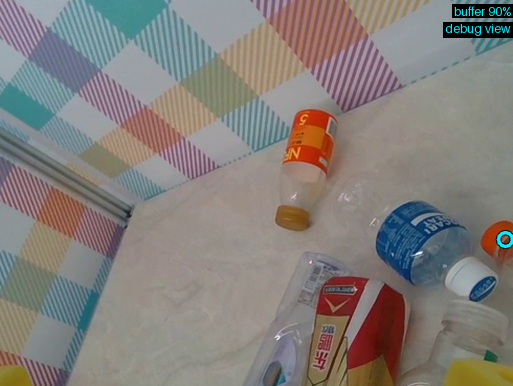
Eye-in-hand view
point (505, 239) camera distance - 0.31 m
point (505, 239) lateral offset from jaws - 0.21 m right
